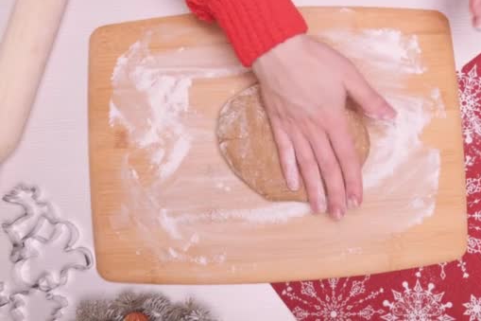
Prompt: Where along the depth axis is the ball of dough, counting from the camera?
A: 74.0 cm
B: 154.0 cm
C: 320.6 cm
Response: A

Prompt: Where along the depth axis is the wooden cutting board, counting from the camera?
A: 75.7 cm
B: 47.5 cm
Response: A

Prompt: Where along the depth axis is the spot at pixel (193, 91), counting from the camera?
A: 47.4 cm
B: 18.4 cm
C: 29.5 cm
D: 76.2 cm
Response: D

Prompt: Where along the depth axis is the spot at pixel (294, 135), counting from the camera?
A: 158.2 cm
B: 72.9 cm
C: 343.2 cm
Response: B

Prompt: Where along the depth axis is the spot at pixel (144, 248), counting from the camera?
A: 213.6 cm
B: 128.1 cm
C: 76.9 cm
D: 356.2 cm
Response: C

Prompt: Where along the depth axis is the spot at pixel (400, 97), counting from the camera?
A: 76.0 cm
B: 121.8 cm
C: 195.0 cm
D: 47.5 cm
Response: A

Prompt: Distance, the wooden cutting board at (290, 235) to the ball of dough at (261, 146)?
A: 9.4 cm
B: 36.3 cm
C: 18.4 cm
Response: A

